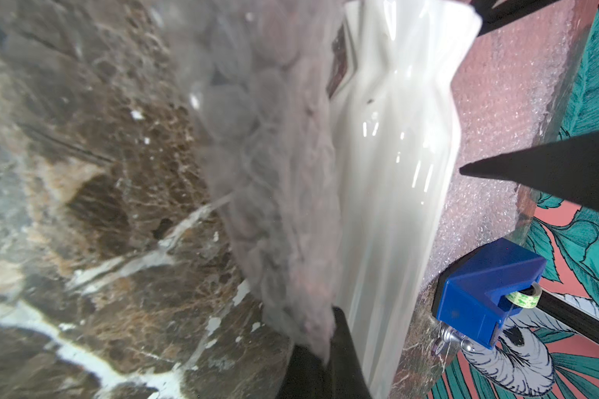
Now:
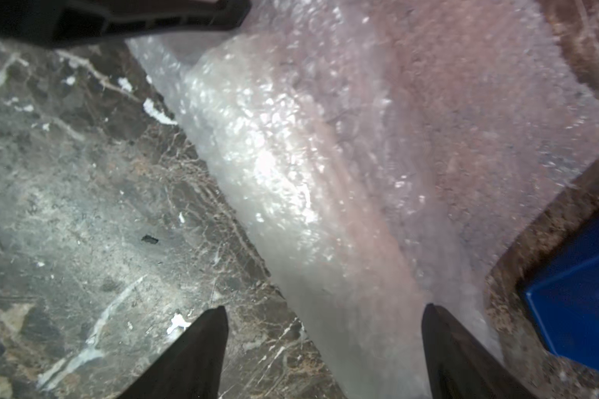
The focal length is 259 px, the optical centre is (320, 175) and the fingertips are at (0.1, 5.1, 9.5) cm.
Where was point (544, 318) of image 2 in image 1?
[447, 297]
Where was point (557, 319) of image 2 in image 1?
[456, 300]
